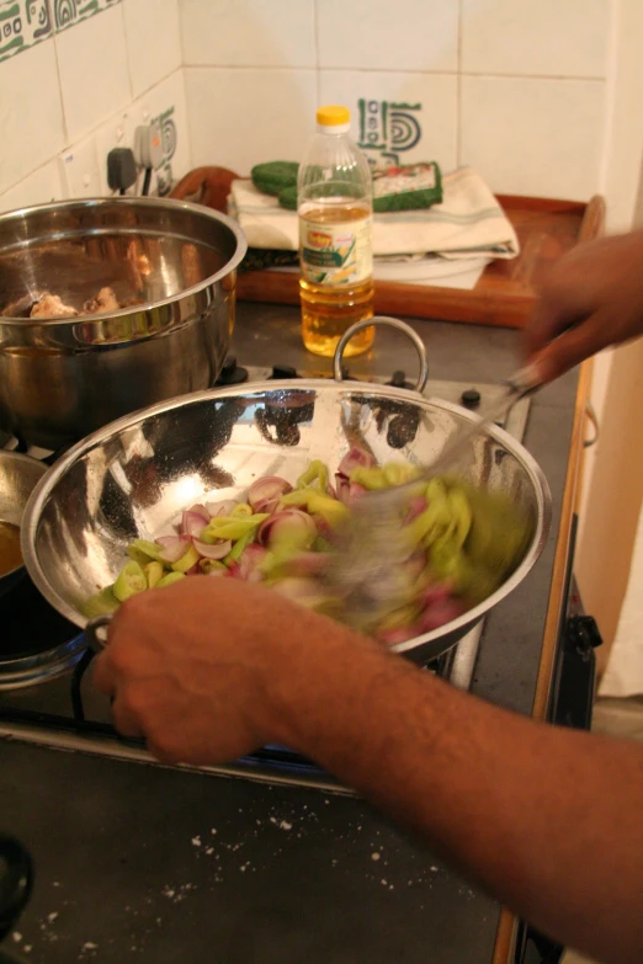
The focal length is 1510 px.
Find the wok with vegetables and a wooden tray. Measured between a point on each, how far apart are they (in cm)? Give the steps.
Wok with vegetables: pixel (288, 505), depth ≈ 112.7 cm
Wooden tray: pixel (435, 301), depth ≈ 149.4 cm
Difference in the image plane ≈ 24.0 cm
Depth difference = 149.4 - 112.7 = 36.7 cm
Total distance = √(difference in the image plane² + depth difference²) = √(24.0² + 36.7²) = 43.9 cm
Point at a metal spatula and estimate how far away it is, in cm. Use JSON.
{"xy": [384, 518], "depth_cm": 105.6}
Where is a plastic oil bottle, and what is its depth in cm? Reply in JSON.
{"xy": [334, 236], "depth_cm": 134.9}
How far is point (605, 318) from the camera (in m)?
1.075
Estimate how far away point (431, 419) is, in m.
1.159
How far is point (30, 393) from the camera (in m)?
1.141
